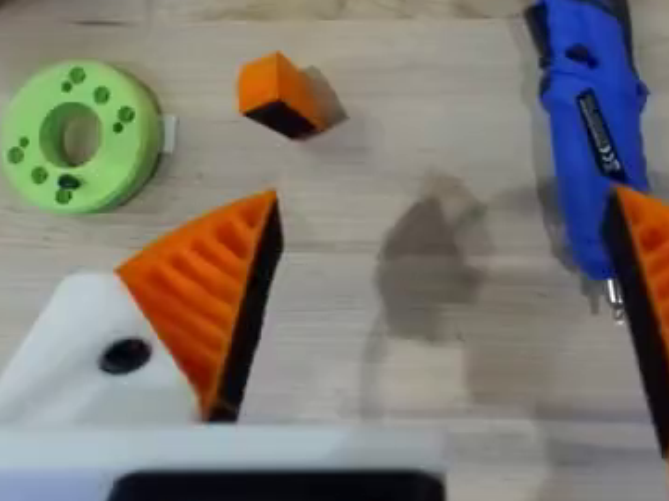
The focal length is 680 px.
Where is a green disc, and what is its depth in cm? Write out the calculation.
Location: (80, 91)
Endpoints: (2, 137), (162, 137)
Span in pixels = 162 - 2 = 160 px
Real span: about 9.0 cm
Distance = focal length * real span / span in pixels = 680 * 9.0 / 160 = 38.2 cm
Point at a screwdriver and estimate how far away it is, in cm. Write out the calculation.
Location: (579, 15)
Endpoints: (549, 118), (646, 100)
Span in pixels = sqrt((646 - 549)^2 + (118 - 100)^2) = 99 px
Real span: about 5.1 cm
Distance = focal length * real span / span in pixels = 680 * 5.1 / 99 = 35.0 cm
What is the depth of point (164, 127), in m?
0.403
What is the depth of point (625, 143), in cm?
34.4
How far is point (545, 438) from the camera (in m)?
0.372
